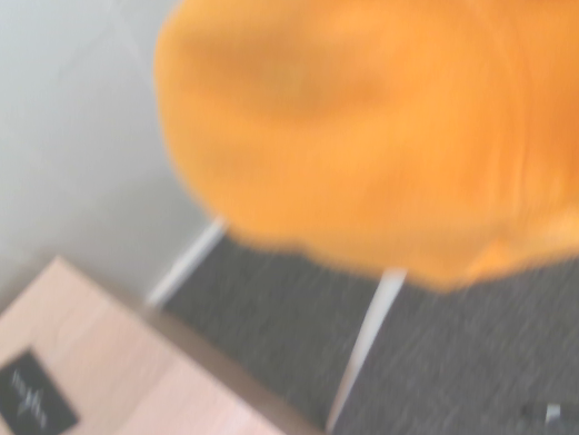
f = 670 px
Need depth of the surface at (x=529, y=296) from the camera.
146 cm
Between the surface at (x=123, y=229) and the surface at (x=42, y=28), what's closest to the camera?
the surface at (x=42, y=28)
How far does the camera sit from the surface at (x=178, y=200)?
106 cm
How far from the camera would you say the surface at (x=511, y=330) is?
144 cm
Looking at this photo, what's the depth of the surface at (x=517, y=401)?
140 cm
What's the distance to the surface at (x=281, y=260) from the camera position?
151 cm
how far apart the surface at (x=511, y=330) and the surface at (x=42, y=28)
118 cm
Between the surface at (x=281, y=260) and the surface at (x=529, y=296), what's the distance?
55 cm
